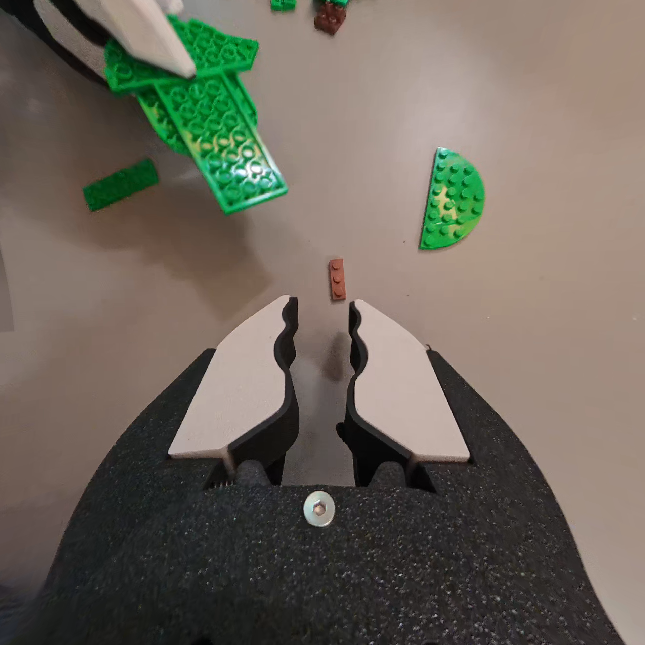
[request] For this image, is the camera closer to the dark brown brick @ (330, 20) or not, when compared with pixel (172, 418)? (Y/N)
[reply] N
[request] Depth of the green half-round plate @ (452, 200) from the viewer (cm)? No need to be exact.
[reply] 16 centimeters
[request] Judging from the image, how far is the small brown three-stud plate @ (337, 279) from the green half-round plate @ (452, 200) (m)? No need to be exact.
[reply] 0.08 meters
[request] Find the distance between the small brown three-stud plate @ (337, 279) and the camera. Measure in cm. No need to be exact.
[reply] 16 centimeters
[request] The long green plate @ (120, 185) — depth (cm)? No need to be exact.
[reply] 18 centimeters
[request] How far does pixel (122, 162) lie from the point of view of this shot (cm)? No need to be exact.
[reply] 18 centimeters
